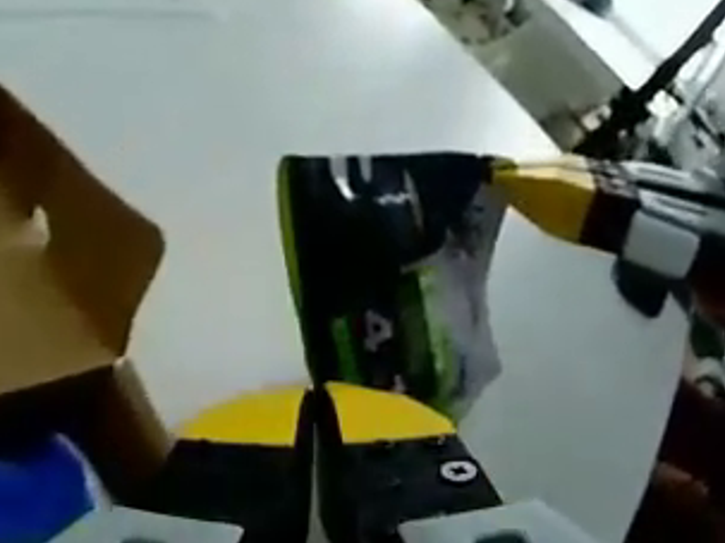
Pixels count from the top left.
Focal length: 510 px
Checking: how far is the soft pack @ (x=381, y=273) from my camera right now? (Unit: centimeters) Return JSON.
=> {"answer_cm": 17.4}
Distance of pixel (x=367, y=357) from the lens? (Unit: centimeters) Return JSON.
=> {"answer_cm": 17.8}
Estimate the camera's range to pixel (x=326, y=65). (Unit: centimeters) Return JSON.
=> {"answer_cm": 45.3}
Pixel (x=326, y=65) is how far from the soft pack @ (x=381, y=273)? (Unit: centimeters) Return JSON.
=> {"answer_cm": 34.4}
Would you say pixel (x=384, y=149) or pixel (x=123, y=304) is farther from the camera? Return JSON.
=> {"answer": "pixel (x=384, y=149)"}
